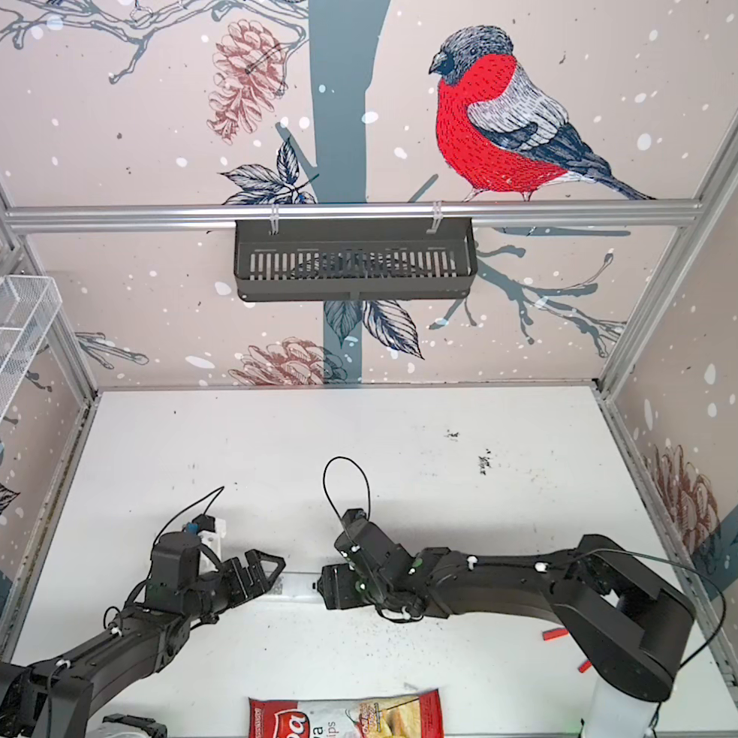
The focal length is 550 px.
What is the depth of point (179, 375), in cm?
128.6
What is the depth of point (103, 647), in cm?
55.0
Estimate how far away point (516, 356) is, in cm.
124.1
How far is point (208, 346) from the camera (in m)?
1.214
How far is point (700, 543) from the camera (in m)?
0.978
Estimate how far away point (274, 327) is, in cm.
117.8
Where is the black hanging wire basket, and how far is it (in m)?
(275, 264), 0.970 m
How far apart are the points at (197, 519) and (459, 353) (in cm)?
71.1
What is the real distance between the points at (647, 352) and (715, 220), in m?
0.289
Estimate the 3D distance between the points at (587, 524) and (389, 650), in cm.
44.9
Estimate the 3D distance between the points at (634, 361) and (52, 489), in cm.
128.0
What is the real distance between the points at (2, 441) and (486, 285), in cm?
96.1
